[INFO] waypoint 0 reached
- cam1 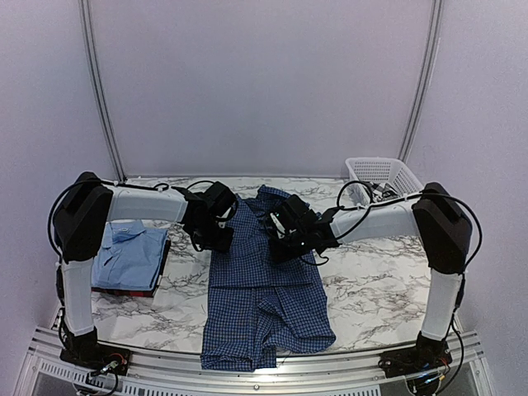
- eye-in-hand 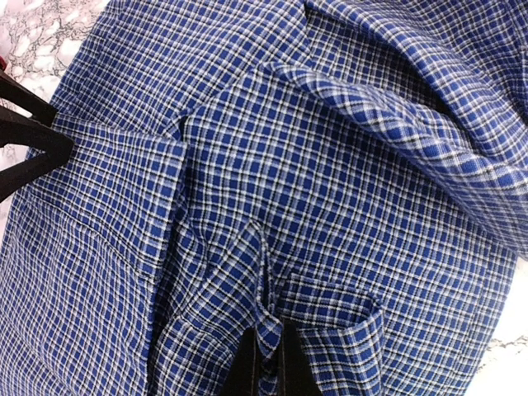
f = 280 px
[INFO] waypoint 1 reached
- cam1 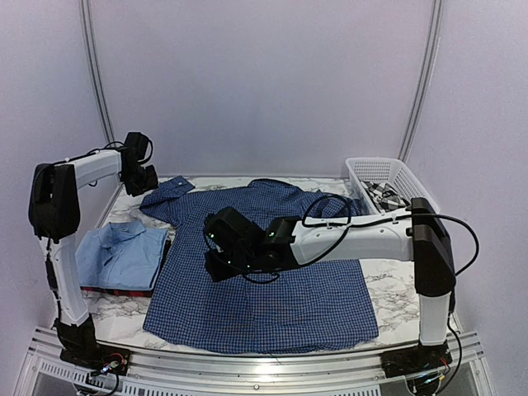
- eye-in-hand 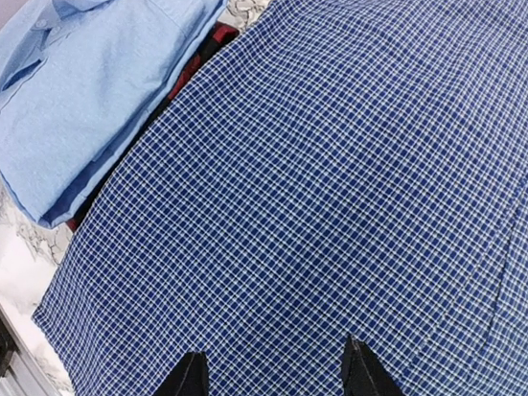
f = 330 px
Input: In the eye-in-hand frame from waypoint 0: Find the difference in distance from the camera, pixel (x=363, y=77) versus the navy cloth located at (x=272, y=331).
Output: 44 mm
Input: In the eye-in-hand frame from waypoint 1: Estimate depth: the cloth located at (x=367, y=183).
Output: 203 mm
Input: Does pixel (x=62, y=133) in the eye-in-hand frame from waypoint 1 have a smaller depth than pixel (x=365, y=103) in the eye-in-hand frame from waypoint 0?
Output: nope
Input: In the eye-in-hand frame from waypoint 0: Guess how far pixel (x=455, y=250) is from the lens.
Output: 110 mm
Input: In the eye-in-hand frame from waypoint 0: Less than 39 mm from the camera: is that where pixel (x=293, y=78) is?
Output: nope
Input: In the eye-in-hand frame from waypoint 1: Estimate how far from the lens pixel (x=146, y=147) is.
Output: 217 mm
